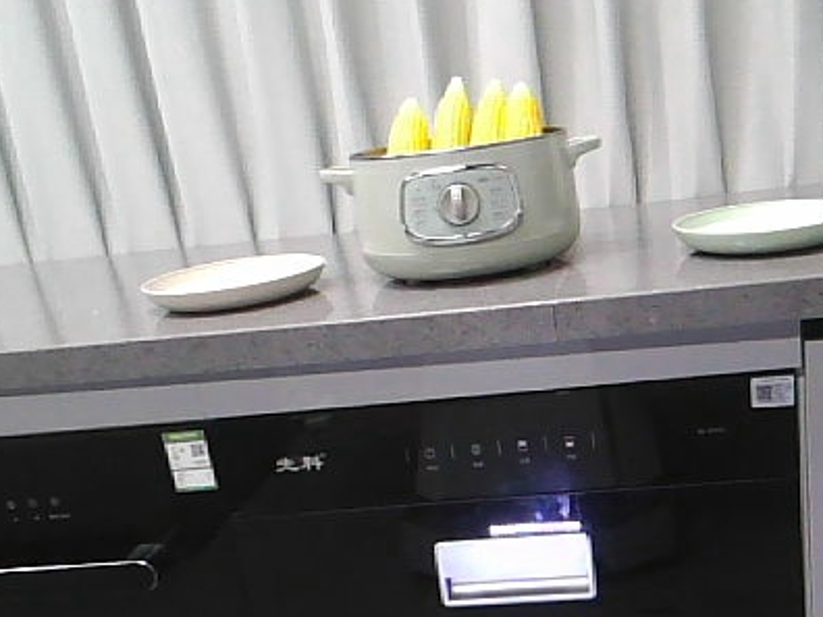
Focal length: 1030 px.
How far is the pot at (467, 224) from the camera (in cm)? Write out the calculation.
True span ≈ 12.3 cm
Edges: (459, 149), (474, 275)
Span in the image = √((474 - 459)² + (275 - 149)²) = 127 px
Depth = focal length × true span / span in the image = 1030 × 12.3 / 127 = 99.8 cm
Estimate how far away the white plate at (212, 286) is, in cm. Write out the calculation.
True span ≈ 17.7 cm
Edges: (150, 297), (322, 268)
Span in the image = √((322 - 150)² + (297 - 268)²) = 174 px
Depth = focal length × true span / span in the image = 1030 × 17.7 / 174 = 104.8 cm
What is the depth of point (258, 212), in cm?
160.9
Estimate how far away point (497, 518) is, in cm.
105.2
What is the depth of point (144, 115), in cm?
156.2
